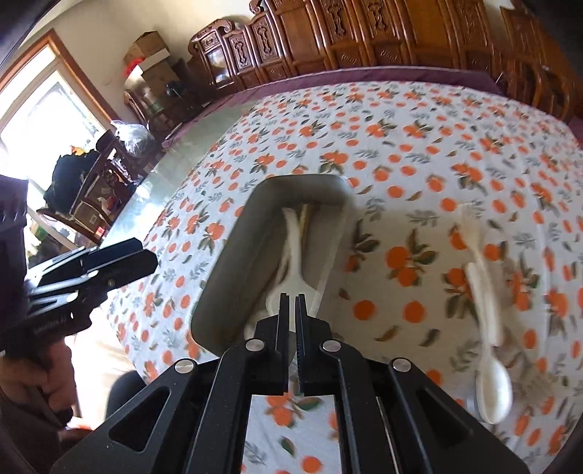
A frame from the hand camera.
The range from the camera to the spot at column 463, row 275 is seventeen centimetres.
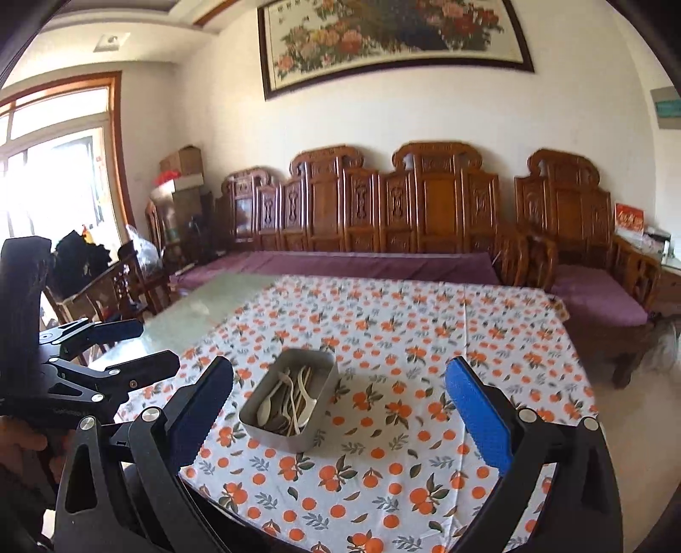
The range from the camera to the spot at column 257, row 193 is one hundred eighty-three centimetres.
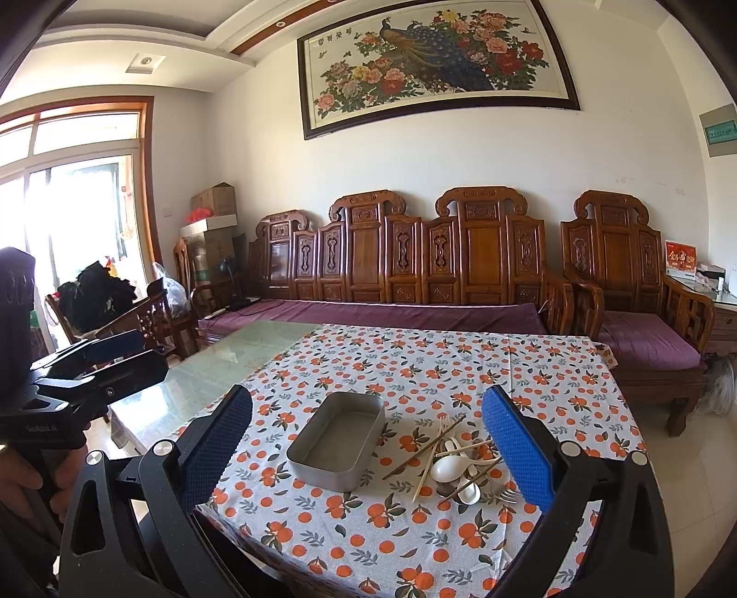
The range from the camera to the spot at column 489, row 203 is one hundred thirty-eight centimetres.
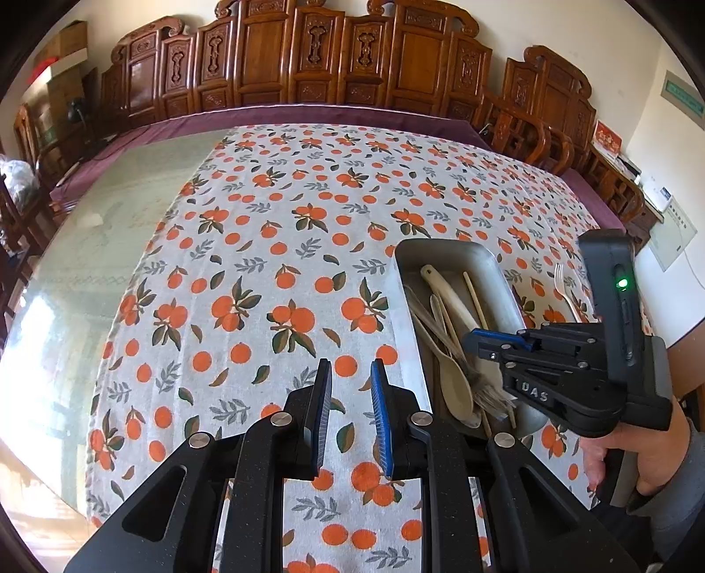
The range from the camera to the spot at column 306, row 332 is twenty-six centimetres.
